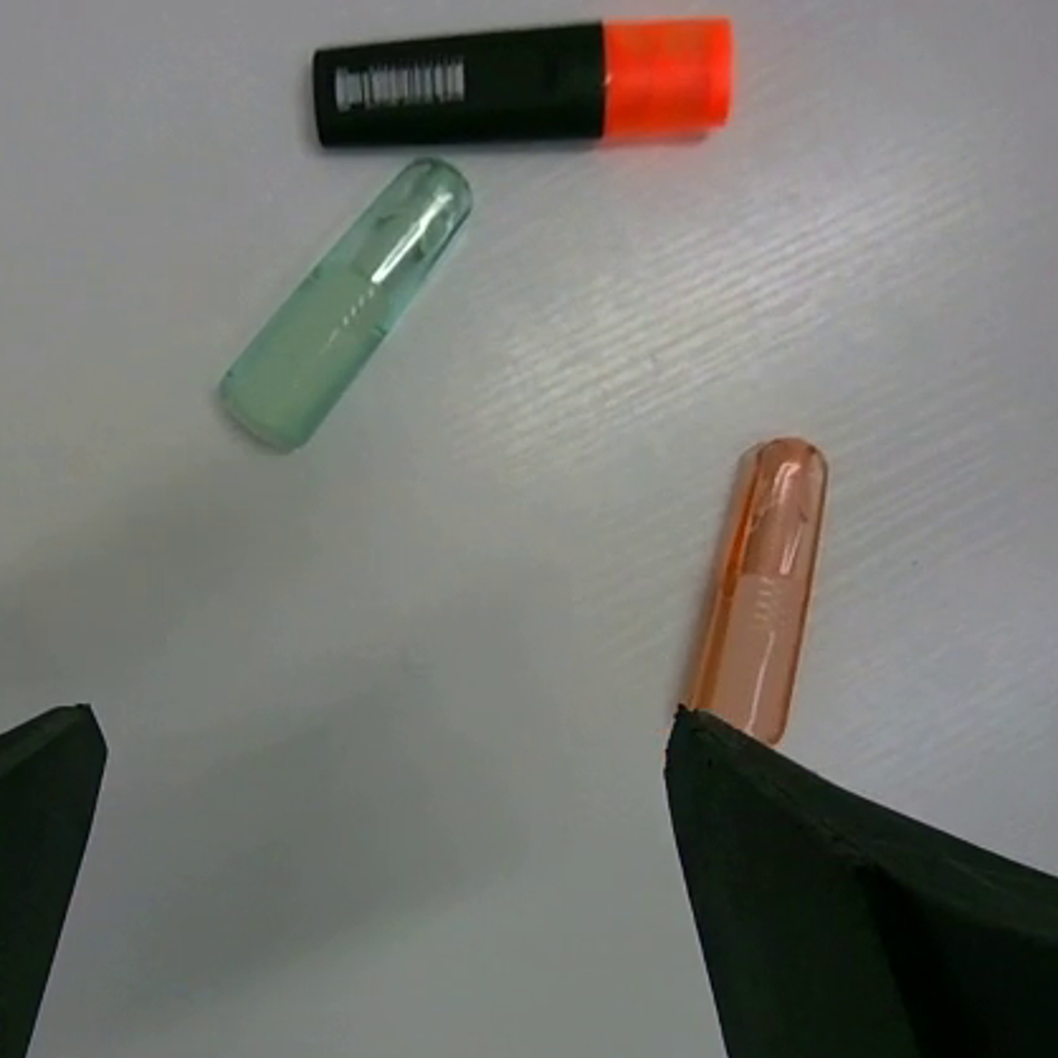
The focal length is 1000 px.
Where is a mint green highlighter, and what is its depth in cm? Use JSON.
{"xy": [304, 355], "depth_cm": 26.0}
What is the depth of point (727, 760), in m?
0.122
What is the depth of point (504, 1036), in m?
0.299
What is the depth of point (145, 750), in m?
0.286
